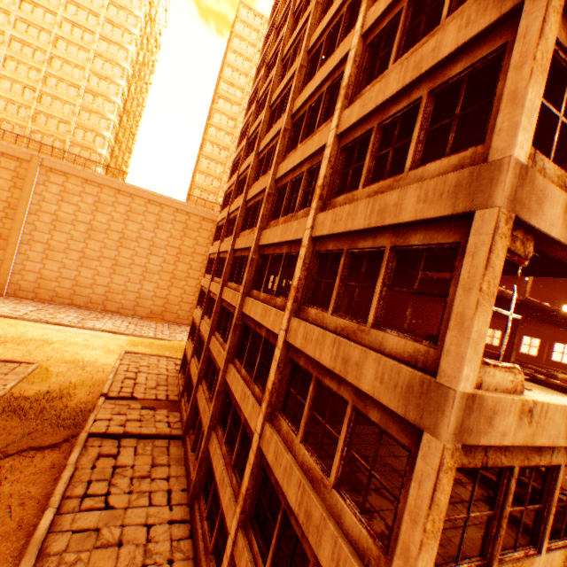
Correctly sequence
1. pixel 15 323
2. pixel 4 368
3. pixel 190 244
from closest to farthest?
pixel 4 368, pixel 15 323, pixel 190 244

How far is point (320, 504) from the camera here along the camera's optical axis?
5.23 m

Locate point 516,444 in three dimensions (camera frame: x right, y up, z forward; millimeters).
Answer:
(3320, -2295, 4047)

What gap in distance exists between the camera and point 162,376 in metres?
25.2

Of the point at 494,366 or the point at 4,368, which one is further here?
the point at 4,368

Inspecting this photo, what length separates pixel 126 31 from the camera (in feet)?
155

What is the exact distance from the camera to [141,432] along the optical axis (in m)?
16.2

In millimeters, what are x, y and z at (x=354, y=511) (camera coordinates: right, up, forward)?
(1172, -3750, 4660)

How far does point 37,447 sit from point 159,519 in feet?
25.2

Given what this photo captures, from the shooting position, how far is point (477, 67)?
4.54 meters

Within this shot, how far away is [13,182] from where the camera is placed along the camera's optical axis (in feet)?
118

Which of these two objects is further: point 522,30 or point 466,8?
point 466,8

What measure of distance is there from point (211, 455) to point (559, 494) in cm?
1092

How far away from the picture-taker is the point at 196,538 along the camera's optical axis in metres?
10.9

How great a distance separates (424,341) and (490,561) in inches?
137

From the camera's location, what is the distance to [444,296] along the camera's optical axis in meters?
4.15

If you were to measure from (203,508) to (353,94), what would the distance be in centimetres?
1570

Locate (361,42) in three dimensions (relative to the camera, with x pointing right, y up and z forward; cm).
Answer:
(227, 699, 820)

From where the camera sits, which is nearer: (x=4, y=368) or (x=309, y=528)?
(x=309, y=528)

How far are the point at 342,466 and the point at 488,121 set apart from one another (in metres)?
6.09

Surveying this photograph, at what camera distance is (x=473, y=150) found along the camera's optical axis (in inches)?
165

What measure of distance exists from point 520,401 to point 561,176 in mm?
3348

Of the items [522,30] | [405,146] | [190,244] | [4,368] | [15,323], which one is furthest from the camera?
[190,244]
